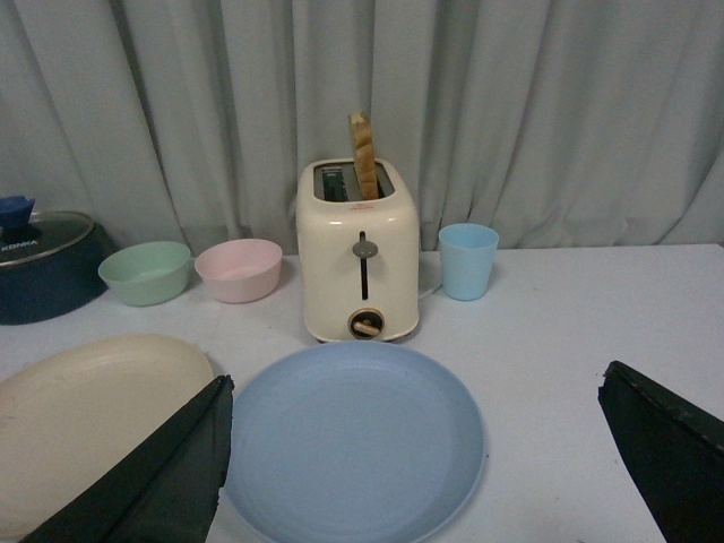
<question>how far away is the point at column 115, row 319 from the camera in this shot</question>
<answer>Roughly 22.9 inches.</answer>
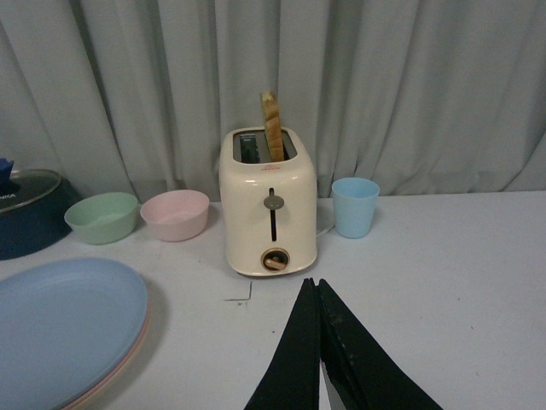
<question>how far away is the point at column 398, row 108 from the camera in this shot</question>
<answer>Roughly 22.6 inches.</answer>
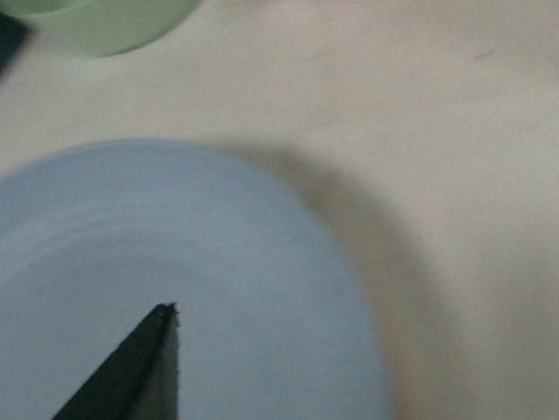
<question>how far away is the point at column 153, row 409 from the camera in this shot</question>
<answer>Roughly 3.5 inches.</answer>
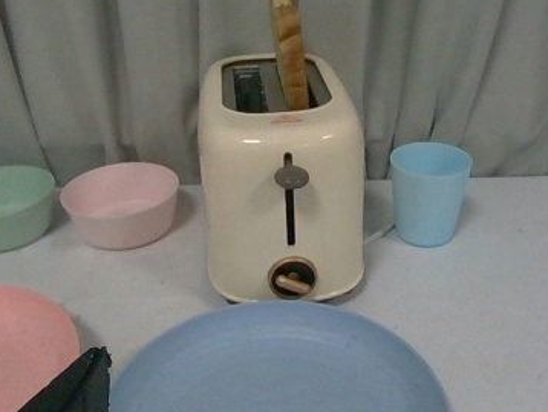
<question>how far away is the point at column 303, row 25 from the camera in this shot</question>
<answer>Roughly 22.9 inches.</answer>
